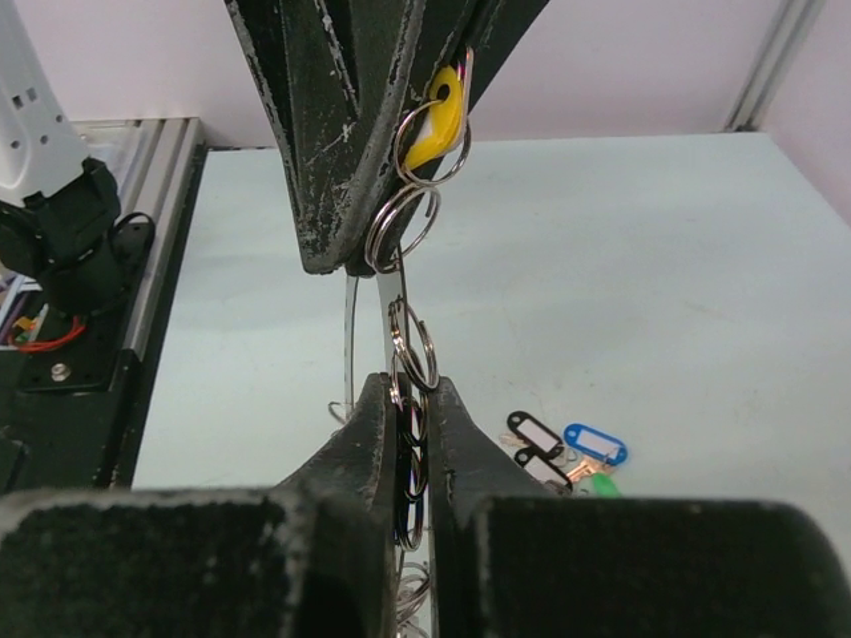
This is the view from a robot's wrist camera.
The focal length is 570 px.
<question>Dragging the mouse pointer from the yellow key tag at <439, 136> to the blue-tagged key at <588, 439> in this image, which way would it move, left or right?</question>
<answer>Right.</answer>
<question>With x increasing toward the image's left edge, which of the blue-tagged key at <588, 439> or the yellow key tag at <439, 136> has the smaller x?</question>
<answer>The blue-tagged key.</answer>
